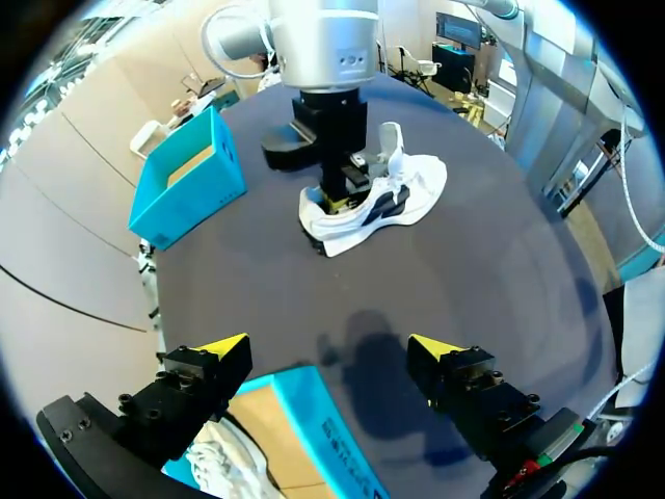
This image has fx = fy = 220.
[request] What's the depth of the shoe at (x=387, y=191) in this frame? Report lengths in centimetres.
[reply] 31.0 centimetres
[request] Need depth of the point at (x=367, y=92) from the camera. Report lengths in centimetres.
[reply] 59.3 centimetres
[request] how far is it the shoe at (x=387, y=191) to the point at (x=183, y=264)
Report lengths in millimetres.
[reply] 478 millimetres
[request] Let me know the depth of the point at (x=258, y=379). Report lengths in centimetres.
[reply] 18.9 centimetres
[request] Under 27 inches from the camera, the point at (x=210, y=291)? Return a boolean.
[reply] true
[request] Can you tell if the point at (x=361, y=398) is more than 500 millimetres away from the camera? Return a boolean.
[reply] false
